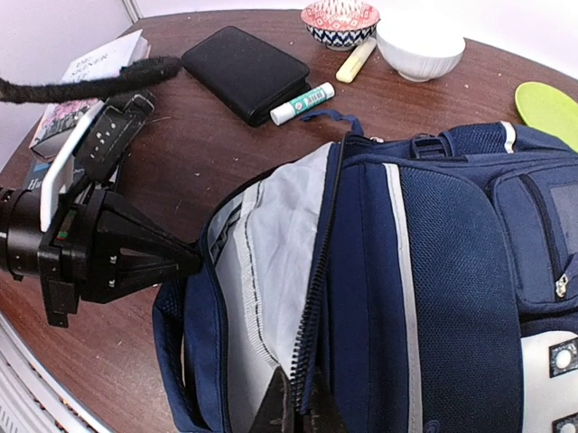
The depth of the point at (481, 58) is 394mm.
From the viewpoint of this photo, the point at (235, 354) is 179mm away.
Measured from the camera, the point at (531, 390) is 136mm away.
